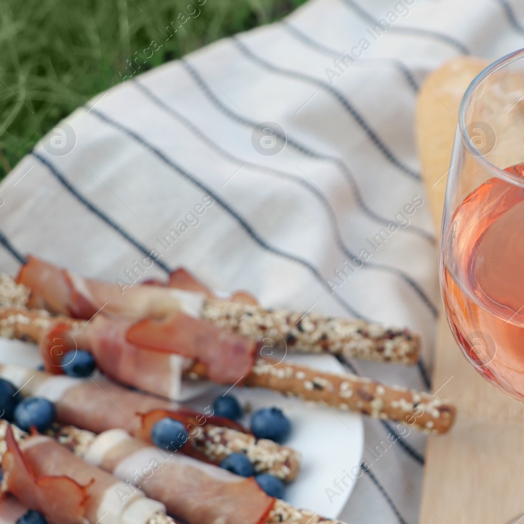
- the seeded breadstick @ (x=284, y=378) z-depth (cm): 47.1
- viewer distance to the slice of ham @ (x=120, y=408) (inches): 18.3
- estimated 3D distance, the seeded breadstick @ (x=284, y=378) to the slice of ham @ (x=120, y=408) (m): 0.063
